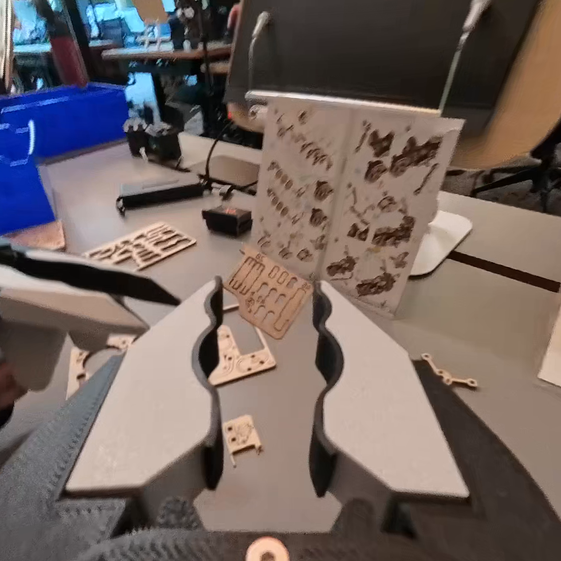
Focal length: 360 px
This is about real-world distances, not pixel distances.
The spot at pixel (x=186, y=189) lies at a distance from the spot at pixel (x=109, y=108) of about 469 millimetres.
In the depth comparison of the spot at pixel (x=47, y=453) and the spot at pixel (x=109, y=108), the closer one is the spot at pixel (x=47, y=453).
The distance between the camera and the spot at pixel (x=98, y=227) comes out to 521 millimetres.
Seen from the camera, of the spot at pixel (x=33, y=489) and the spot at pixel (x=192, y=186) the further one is the spot at pixel (x=192, y=186).
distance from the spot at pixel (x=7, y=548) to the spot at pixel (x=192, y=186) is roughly 574 millimetres
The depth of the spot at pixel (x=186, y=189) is 582 millimetres.
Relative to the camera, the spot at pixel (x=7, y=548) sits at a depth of 49 millimetres.
